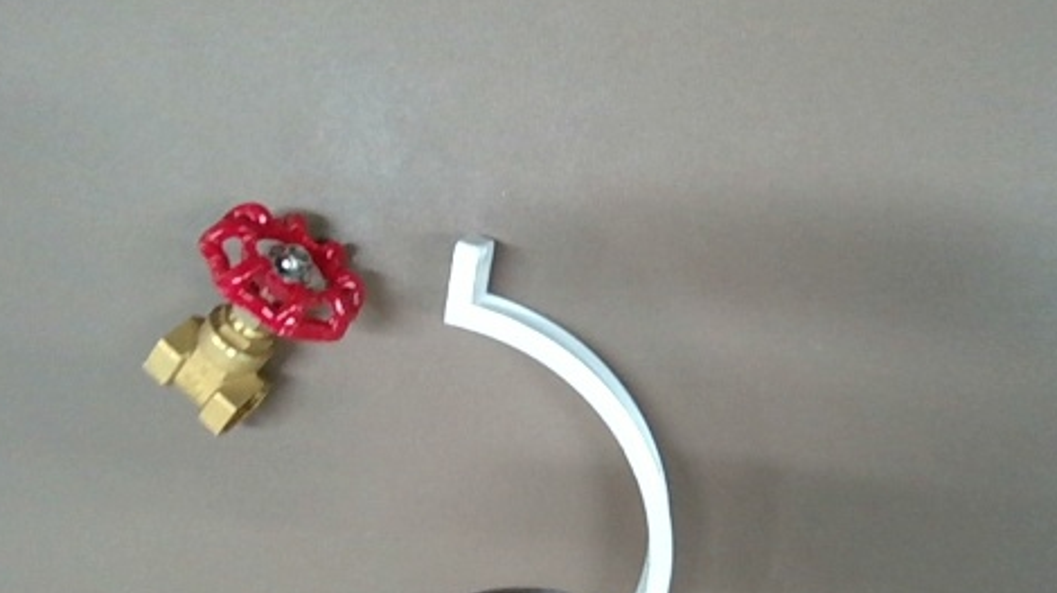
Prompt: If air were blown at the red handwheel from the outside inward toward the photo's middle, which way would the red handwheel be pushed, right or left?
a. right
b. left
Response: a

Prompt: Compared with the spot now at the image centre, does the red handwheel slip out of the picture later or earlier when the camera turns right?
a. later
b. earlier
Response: b

